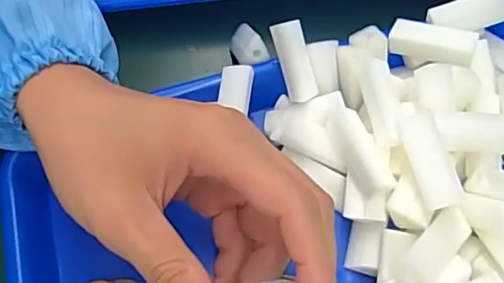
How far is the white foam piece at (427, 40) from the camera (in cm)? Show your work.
Opposite edges: (388, 38), (474, 55)
Actual span ≈ 5.0 cm
Span in the image = √((474 − 388)² + (55 − 38)²) = 88 px
Focal length ≈ 540 px
Distance = focal length × actual span / span in the image = 540 × 5.0 / 88 = 30.7 cm
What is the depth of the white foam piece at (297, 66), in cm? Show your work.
Opposite edges: (283, 22), (306, 101)
Actual span ≈ 4.8 cm
Span in the image = √((306 − 283)² + (101 − 22)²) = 82 px
Distance = focal length × actual span / span in the image = 540 × 4.8 / 82 = 31.6 cm
